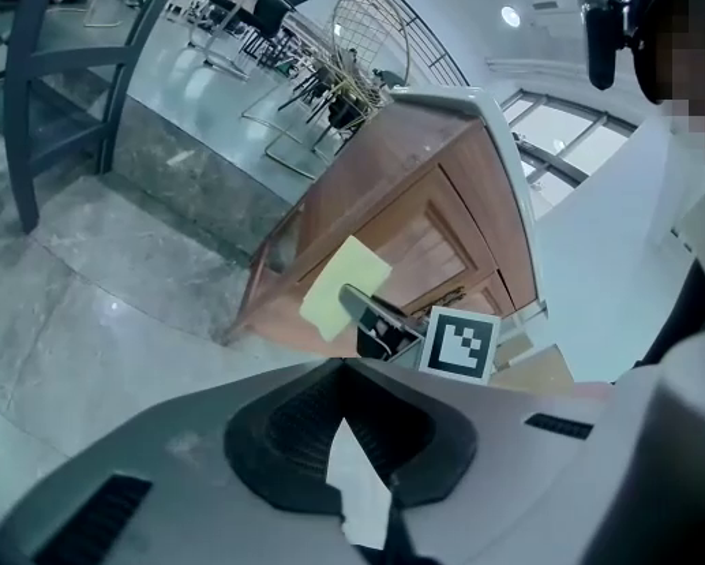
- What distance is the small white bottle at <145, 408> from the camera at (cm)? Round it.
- not in view
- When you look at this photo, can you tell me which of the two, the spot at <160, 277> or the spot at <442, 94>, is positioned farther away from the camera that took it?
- the spot at <160, 277>
